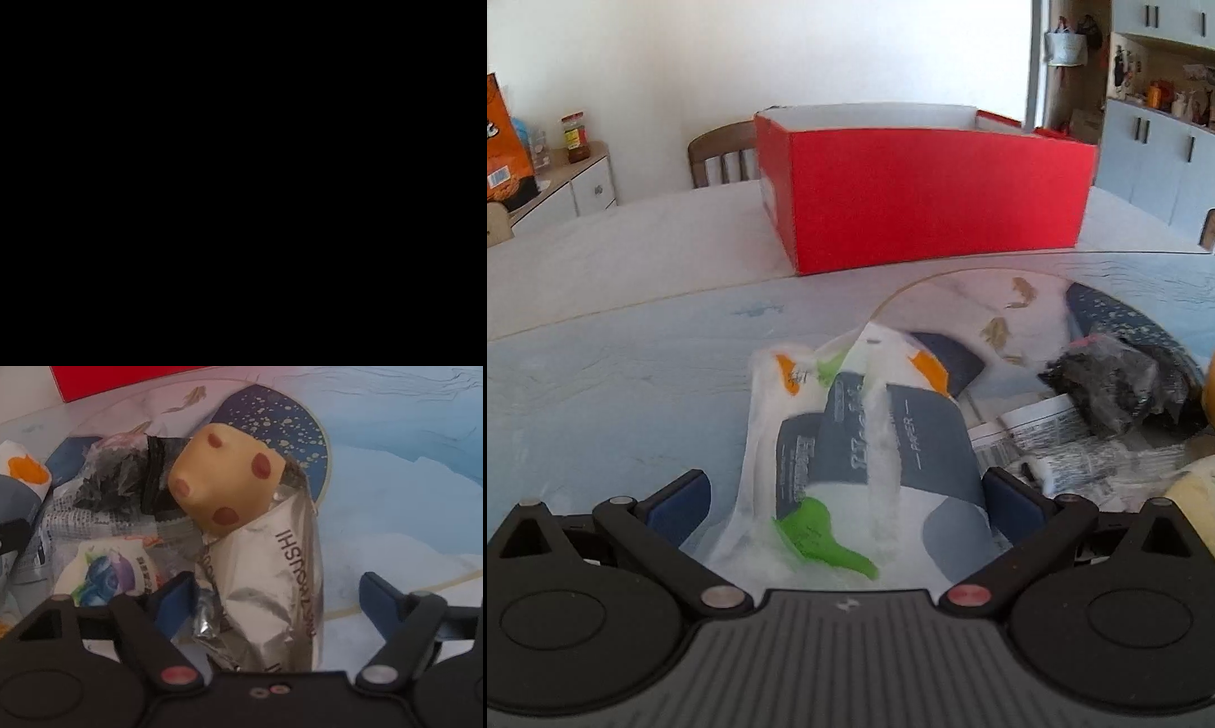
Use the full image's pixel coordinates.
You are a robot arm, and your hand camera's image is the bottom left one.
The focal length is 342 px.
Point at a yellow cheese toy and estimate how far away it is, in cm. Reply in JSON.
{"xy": [226, 483], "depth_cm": 13.9}
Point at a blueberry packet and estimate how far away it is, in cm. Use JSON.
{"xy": [105, 573], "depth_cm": 12.9}
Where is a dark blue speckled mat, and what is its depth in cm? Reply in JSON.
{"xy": [279, 419], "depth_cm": 27.1}
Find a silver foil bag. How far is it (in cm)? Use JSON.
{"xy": [274, 564], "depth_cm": 12.3}
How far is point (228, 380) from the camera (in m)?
0.327
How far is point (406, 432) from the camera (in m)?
0.256
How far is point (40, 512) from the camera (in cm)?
20.7
